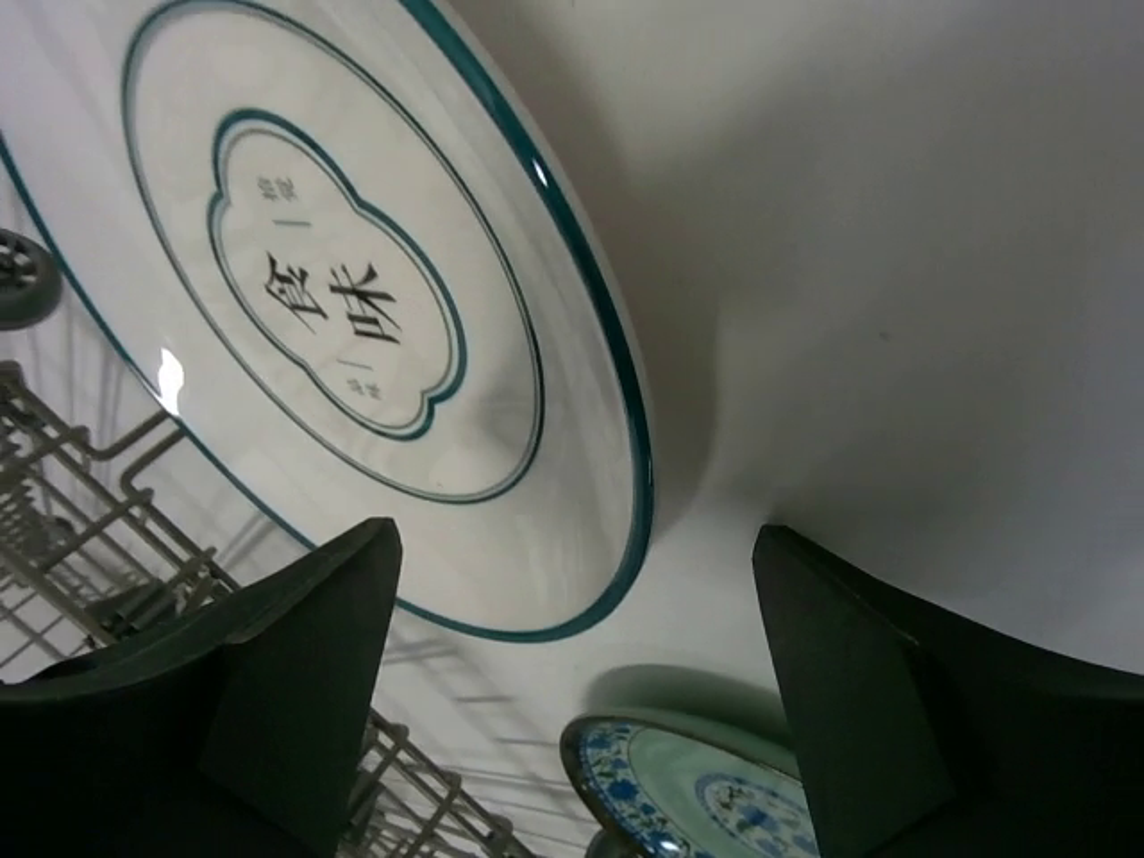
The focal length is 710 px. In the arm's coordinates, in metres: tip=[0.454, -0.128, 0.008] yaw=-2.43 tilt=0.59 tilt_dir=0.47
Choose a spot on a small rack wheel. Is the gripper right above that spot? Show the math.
Small rack wheel: at (29, 272)
Going straight down, the gripper lands at: (613, 490)
Error right in the image ≈ -0.224 m
Error up in the image ≈ -0.001 m
Image right, in the arm's axes = (cos(yaw), sin(yaw)) = (cos(-2.43), sin(-2.43)) = (-0.757, -0.653)
Image up, in the arm's axes = (-sin(yaw), cos(yaw)) = (0.653, -0.757)
Move = error right · image right + error up · image up = -0.224 · (-0.757, -0.653) + (-0.001) · (0.653, -0.757) = (0.169, 0.147) m
Target = tip + move = (0.454, -0.128) + (0.169, 0.147) = (0.623, 0.019) m
Length of the move = √(0.169² + 0.147²) = 0.224 m
Lined up (within 0.02 m)? 0.224 ≥ 0.02, so no
